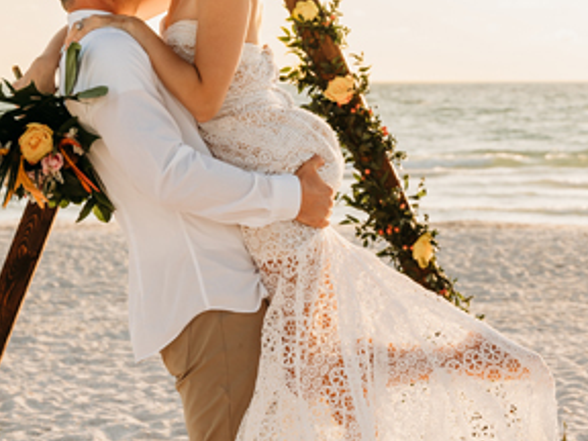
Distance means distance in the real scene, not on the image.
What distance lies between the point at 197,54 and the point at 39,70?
21.1 inches

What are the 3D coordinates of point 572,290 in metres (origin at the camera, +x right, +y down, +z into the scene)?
(2.51, 0.63, 10.67)

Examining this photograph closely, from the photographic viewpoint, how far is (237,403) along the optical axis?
2757 millimetres

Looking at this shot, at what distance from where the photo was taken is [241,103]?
2724mm

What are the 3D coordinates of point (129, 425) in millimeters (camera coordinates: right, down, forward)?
(-863, 1074, 6123)

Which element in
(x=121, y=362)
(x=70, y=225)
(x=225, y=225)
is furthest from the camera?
(x=70, y=225)

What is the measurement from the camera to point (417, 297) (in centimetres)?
300

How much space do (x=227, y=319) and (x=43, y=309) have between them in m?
7.08

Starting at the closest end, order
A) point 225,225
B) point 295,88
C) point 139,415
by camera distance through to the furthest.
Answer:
point 225,225
point 295,88
point 139,415

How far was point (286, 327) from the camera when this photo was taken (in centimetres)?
276

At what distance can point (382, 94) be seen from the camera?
71056mm

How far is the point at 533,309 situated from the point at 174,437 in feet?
15.6

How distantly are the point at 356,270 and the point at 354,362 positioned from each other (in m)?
0.25

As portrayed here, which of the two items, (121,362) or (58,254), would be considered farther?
(58,254)

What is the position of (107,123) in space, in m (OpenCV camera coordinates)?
(-0.41, -0.21, 2.55)

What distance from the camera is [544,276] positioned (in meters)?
11.4

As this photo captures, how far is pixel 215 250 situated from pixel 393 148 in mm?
1198

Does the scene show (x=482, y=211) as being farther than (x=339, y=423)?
Yes

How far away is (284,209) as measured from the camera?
8.70 ft

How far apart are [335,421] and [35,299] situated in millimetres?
7578

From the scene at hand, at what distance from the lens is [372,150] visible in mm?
3693

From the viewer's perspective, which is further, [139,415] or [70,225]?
[70,225]

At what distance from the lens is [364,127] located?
3.68 meters
